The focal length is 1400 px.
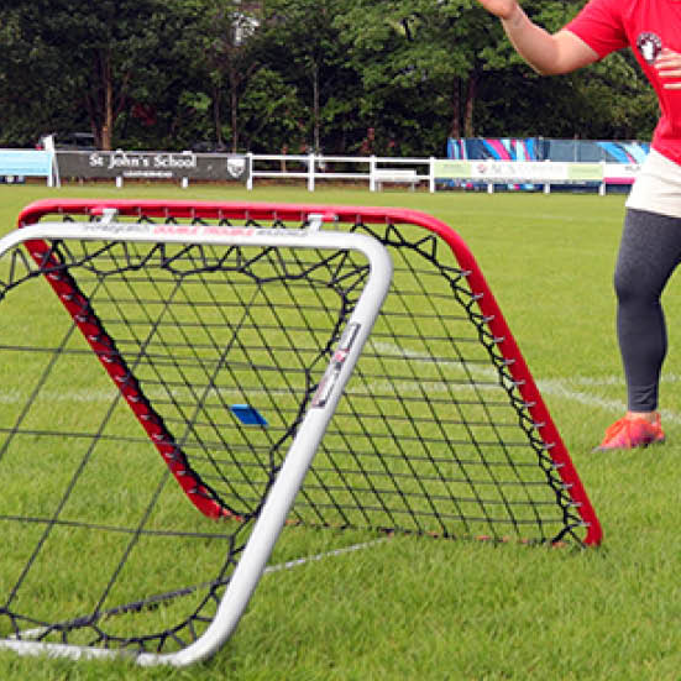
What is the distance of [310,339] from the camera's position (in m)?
7.41

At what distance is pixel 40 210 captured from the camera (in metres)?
3.49

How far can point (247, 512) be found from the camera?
411 cm

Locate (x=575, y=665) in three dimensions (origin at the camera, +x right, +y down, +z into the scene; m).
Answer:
(0.47, 0.65, 2.89)

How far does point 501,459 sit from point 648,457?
0.51 m

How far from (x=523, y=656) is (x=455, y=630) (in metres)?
0.21

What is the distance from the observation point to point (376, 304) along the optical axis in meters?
2.90

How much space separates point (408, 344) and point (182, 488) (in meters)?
3.78

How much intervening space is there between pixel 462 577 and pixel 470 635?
468mm

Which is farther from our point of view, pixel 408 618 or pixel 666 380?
pixel 666 380

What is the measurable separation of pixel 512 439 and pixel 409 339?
238cm

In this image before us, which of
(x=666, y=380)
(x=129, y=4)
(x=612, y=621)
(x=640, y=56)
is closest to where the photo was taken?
(x=612, y=621)

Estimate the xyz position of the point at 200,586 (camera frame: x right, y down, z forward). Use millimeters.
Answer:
(-338, 591, 3450)

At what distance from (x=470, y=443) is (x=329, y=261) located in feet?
6.21

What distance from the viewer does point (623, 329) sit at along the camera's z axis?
508 centimetres

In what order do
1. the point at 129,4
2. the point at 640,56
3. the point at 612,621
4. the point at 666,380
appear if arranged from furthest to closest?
the point at 129,4 → the point at 666,380 → the point at 640,56 → the point at 612,621

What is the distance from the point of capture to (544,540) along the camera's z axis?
3.82 m

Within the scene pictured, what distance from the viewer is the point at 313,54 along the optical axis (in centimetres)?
5243

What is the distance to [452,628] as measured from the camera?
3110 mm

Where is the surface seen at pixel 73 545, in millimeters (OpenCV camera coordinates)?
(-705, 538, 3751)

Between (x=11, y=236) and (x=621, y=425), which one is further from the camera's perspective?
(x=621, y=425)

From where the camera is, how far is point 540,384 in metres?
6.62

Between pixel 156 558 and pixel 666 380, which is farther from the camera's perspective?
pixel 666 380
